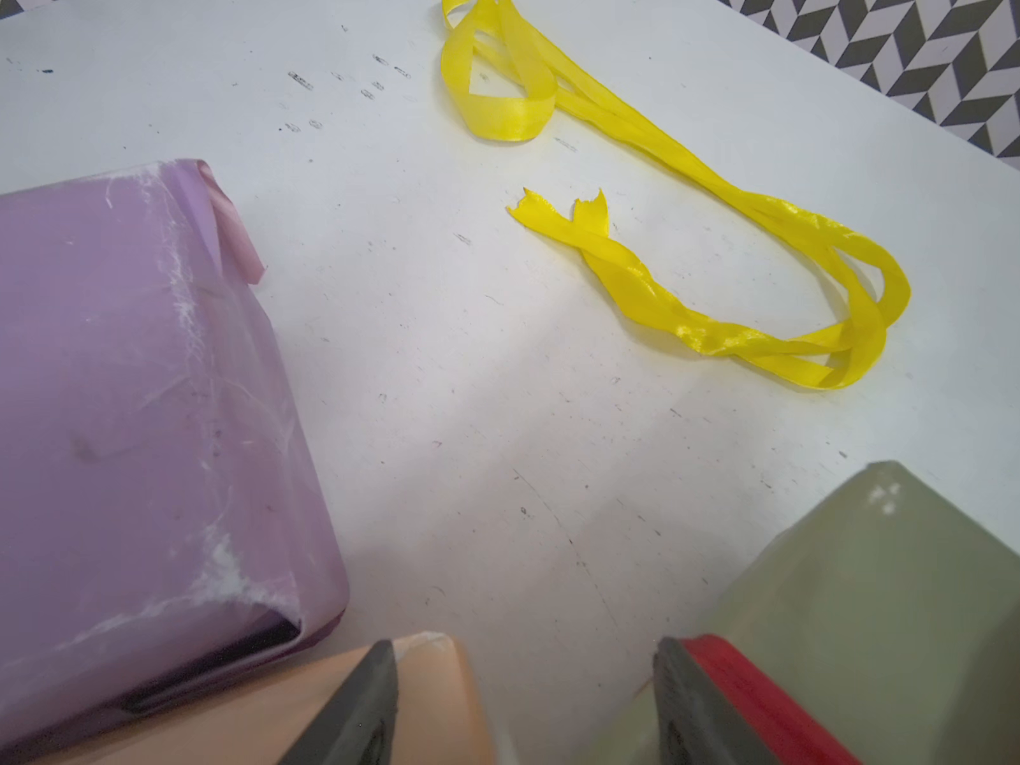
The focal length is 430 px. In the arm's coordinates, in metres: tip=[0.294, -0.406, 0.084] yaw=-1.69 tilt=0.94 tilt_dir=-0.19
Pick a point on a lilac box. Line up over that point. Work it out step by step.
Lilac box: at (95, 543)
Spot straight below the gripper: (482, 640)
Error right in the image ≈ -0.087 m
Error up in the image ≈ 0.019 m
Image right, in the arm's axes = (cos(yaw), sin(yaw)) = (cos(-1.69), sin(-1.69)) = (-0.119, -0.993)
Image up, in the arm's axes = (-sin(yaw), cos(yaw)) = (0.993, -0.119)
Move = error right × image right + error up × image up = -0.087 × (-0.119, -0.993) + 0.019 × (0.993, -0.119) = (0.029, 0.084) m
Target = tip + move = (0.294, -0.406) + (0.029, 0.084) = (0.323, -0.322) m
Distance to move = √(0.029² + 0.084²) = 0.089 m
Lined up before the move (within 0.02 m)? 0.089 ≥ 0.02, so no
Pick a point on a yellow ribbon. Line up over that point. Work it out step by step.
Yellow ribbon: at (516, 49)
Spot straight below the gripper: (482, 640)
Error right in the image ≈ 0.018 m
Error up in the image ≈ 0.326 m
Image right, in the arm's axes = (cos(yaw), sin(yaw)) = (cos(-1.69), sin(-1.69)) = (-0.119, -0.993)
Image up, in the arm's axes = (-sin(yaw), cos(yaw)) = (0.993, -0.119)
Move = error right × image right + error up × image up = 0.018 × (-0.119, -0.993) + 0.326 × (0.993, -0.119) = (0.322, -0.057) m
Target = tip + move = (0.294, -0.406) + (0.322, -0.057) = (0.616, -0.463) m
Distance to move = √(0.322² + (-0.057)²) = 0.327 m
Lined up before the move (within 0.02 m)? 0.327 ≥ 0.02, so no
